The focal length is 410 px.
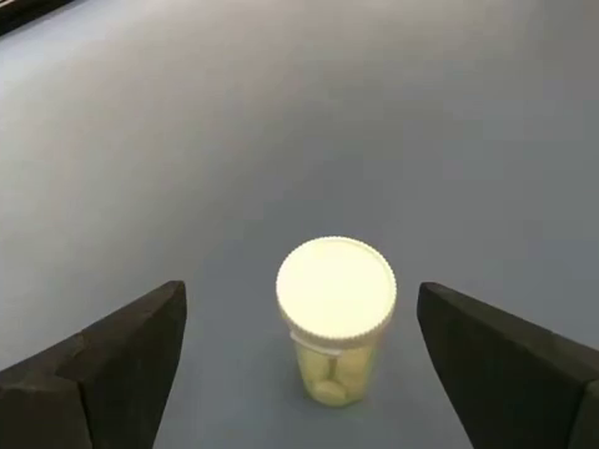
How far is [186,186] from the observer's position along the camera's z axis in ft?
0.65

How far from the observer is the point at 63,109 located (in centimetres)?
24.8

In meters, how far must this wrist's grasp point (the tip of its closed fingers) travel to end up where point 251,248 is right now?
0.07

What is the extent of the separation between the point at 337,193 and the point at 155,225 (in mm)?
86

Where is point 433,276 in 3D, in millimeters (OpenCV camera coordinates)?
(51, 20, 160)

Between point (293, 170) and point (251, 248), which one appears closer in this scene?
point (251, 248)

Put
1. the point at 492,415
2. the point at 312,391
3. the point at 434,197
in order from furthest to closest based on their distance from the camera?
the point at 434,197
the point at 312,391
the point at 492,415

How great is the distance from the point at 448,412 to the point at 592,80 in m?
0.20

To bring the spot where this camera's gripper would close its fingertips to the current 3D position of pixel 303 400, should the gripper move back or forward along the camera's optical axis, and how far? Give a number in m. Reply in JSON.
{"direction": "forward", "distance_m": 0.024}

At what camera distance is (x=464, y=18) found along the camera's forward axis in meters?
0.28

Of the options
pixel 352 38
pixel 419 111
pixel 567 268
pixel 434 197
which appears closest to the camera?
pixel 567 268

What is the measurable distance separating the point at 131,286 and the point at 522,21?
0.28 meters

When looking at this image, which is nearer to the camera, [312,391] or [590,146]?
[312,391]

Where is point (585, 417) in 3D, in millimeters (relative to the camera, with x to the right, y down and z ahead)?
(41, 28, 61)

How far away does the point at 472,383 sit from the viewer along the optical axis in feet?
0.28

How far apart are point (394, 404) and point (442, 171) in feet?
0.36

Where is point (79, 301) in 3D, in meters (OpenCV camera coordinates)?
(-0.092, 0.032, 0.161)

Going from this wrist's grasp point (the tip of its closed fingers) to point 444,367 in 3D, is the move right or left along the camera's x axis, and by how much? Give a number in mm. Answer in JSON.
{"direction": "right", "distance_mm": 32}

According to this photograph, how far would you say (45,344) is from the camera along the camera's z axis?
149 mm

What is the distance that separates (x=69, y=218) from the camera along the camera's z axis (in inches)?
7.45

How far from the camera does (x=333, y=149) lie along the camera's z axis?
20.8 cm

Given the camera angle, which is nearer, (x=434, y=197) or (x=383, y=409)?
(x=383, y=409)

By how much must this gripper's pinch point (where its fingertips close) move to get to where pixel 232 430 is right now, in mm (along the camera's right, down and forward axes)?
(-23, 47, 19)

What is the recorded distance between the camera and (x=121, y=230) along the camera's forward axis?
0.601 ft

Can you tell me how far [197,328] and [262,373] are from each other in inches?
1.21

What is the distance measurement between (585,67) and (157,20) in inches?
11.46

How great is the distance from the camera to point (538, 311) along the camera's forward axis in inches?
5.89
